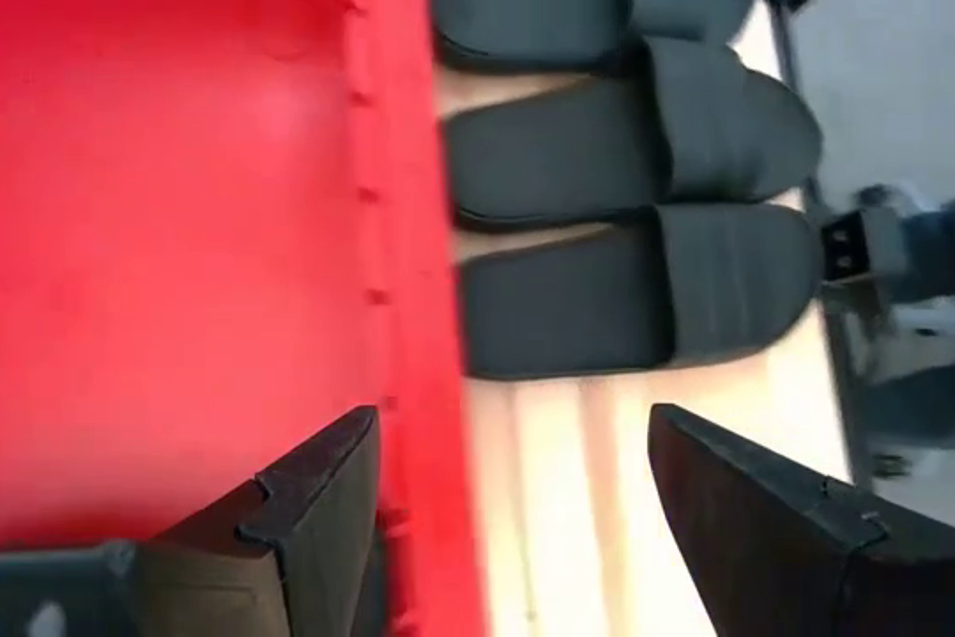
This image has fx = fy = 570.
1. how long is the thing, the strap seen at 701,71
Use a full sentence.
The true length of the strap seen at 701,71, not its pixel size, is 10.2 centimetres.
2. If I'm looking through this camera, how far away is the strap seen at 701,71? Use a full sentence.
The strap seen at 701,71 appears at a camera distance of 36.0 centimetres.
